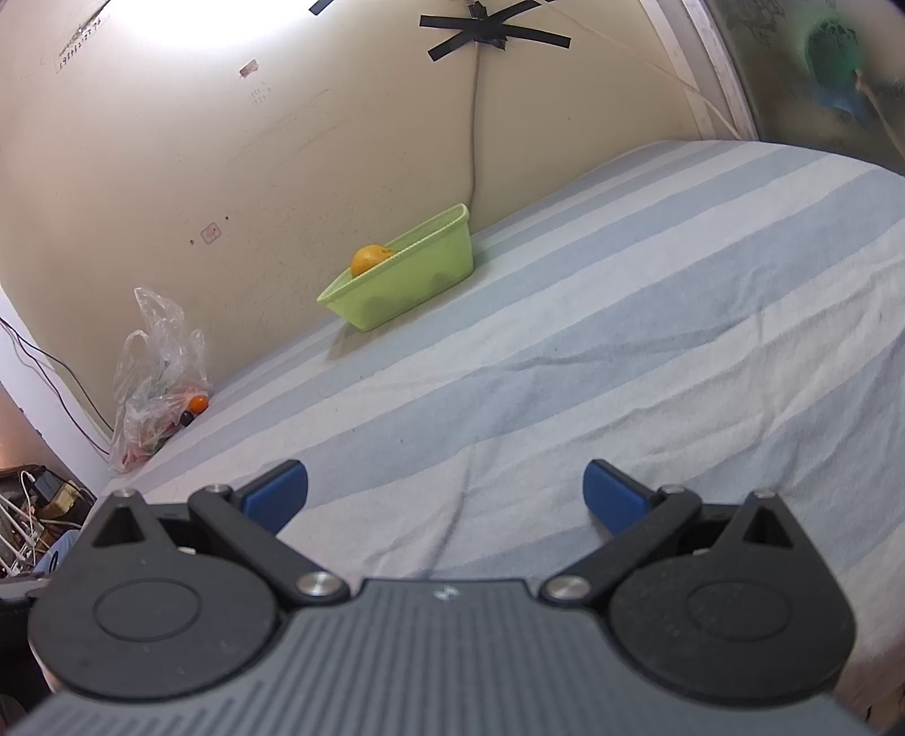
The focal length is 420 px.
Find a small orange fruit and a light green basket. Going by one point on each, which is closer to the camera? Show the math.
Small orange fruit: at (197, 403), depth: about 58.3 cm
Light green basket: at (408, 283), depth: about 39.1 cm
Depths: 39.1 < 58.3
Closer to the camera: light green basket
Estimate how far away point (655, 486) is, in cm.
13.2
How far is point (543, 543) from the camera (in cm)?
14.0
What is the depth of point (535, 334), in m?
0.249
